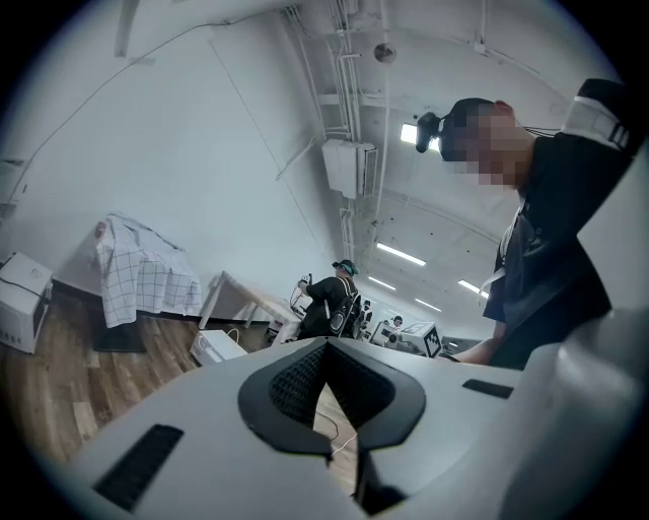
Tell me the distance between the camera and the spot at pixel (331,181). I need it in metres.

2.49 m

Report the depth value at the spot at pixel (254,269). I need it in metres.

2.10 m

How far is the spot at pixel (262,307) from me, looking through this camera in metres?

1.31 m

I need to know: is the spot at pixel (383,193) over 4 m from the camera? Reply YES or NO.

NO

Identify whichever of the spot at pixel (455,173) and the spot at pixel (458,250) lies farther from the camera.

The spot at pixel (458,250)

